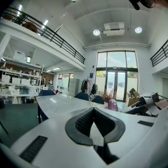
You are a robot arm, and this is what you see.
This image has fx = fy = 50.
Seen from the camera, the spot at pixel (70, 73) lies at a depth of 577 cm.
The vector from the spot at pixel (93, 75) to the spot at pixel (70, 73) has a length of 296 cm.
The z-distance from the camera to the spot at pixel (77, 65) is 373 cm.
Seen from the camera, the spot at pixel (102, 68) lies at a depth of 391 cm.
Taking depth into account, the spot at pixel (73, 79) and the spot at pixel (102, 68) are 273 cm apart.
The spot at pixel (93, 75) and the spot at pixel (102, 104) differ in depth, and the closer of them is the spot at pixel (102, 104).
